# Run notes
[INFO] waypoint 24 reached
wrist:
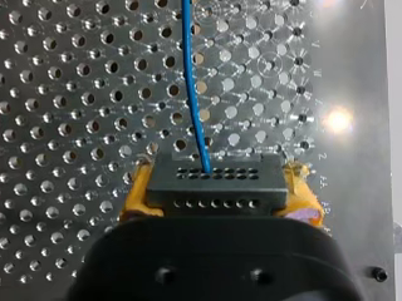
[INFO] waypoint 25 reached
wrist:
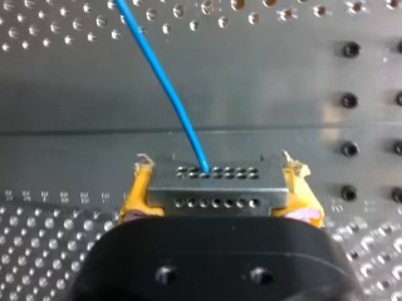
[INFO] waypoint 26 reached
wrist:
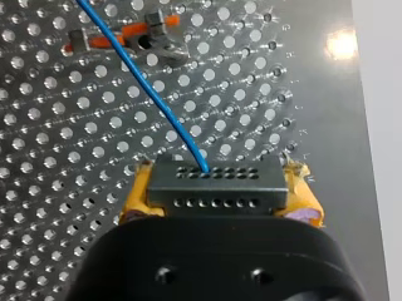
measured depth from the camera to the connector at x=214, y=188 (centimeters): 11.3
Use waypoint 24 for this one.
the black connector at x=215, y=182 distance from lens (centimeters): 11.2
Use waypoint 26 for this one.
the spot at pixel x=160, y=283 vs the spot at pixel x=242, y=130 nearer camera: spot at pixel x=160, y=283
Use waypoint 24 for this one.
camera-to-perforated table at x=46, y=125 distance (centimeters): 27.9
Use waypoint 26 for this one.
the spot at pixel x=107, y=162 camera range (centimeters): 30.6
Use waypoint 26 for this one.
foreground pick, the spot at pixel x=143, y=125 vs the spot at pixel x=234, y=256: spot at pixel x=234, y=256
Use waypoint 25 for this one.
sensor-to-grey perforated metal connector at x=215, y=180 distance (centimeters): 11.6
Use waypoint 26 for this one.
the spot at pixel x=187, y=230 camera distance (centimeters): 8.3
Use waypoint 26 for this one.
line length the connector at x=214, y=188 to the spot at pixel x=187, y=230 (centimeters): 3.1
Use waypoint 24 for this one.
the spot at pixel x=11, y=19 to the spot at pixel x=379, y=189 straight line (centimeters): 29.2
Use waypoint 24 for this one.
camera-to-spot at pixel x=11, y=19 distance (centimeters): 27.0
